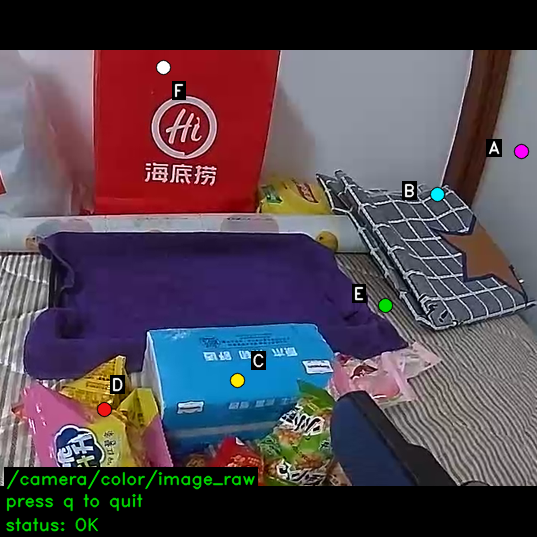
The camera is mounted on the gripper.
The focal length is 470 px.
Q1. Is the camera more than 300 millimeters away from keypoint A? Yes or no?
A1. yes

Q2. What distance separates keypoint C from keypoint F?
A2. Around 388 millimeters.

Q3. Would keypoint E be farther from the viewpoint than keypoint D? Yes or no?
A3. yes

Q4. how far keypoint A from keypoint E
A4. Roughly 437 millimeters in a straight line.

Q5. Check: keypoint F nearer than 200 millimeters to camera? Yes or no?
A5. no

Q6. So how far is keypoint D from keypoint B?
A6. 698 millimeters

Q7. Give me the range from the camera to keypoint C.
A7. Around 342 millimeters.

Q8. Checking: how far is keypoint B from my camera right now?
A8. 799 millimeters, roughly.

